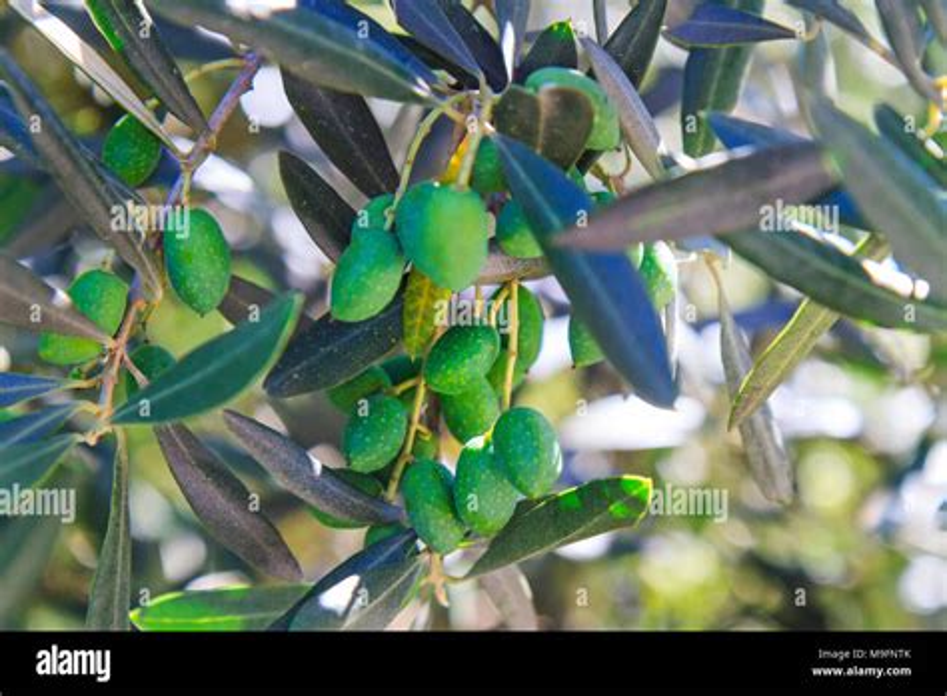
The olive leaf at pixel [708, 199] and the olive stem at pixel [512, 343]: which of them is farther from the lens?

Of the olive leaf at pixel [708, 199] and the olive stem at pixel [512, 343], the more distant from the viewpoint is the olive stem.

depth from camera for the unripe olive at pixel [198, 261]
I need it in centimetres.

Measured from the camera, the unripe olive at pixel [198, 261] is 45 centimetres away.

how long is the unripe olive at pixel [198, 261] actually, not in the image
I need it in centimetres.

The estimate for the length of the unripe olive at pixel [198, 261] is 2 centimetres.

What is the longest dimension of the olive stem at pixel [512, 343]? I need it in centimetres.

Based on the photo, the length of the olive stem at pixel [512, 343] is estimated at 3 centimetres.

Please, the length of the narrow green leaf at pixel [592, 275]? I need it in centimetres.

The object referred to as the narrow green leaf at pixel [592, 275] is roughly 6 centimetres long.

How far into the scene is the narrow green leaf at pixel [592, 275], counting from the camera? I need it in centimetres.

The camera sees the narrow green leaf at pixel [592, 275] at a depth of 38 centimetres.

